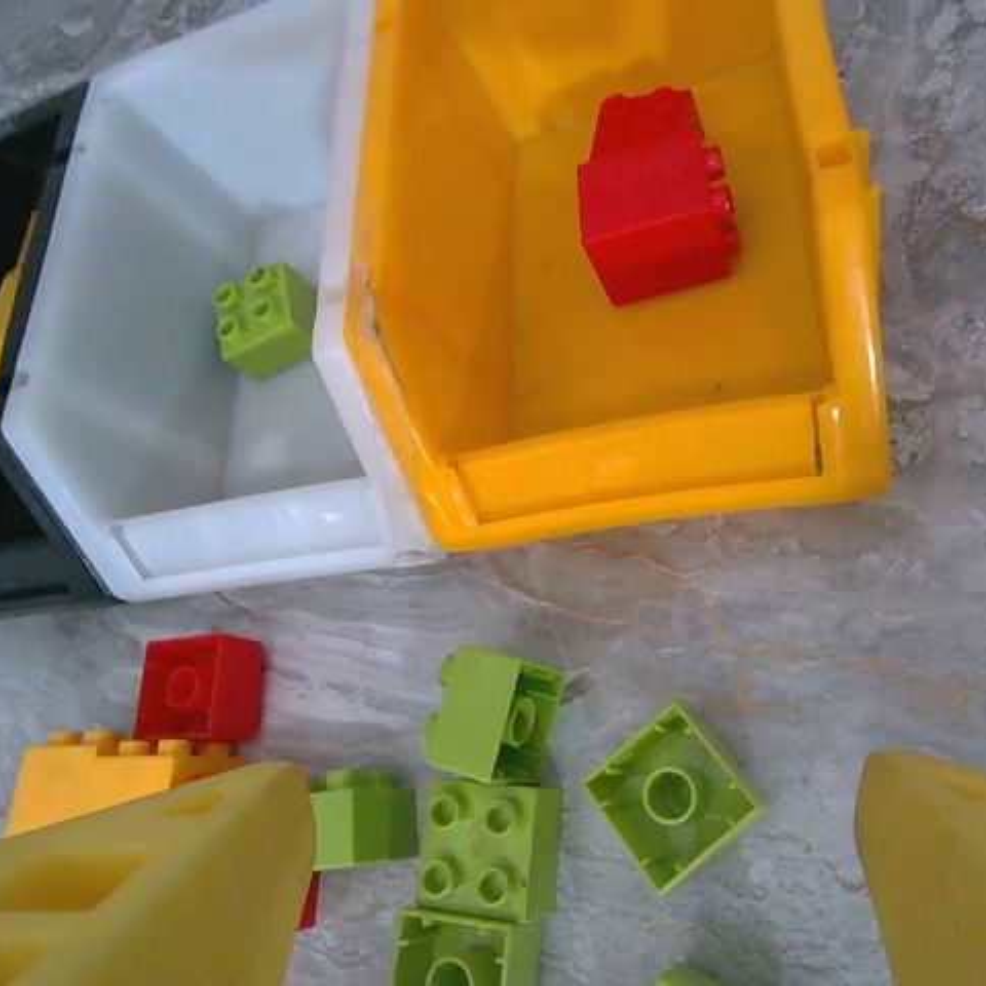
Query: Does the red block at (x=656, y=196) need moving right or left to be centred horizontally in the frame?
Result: left
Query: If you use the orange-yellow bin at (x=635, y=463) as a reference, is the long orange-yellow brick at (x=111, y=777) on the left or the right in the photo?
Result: left
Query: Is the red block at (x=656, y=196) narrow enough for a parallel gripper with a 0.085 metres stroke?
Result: yes
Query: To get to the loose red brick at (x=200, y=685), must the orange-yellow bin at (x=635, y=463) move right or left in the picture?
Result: left
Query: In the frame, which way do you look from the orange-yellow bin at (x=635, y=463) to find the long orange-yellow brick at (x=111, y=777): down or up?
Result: down
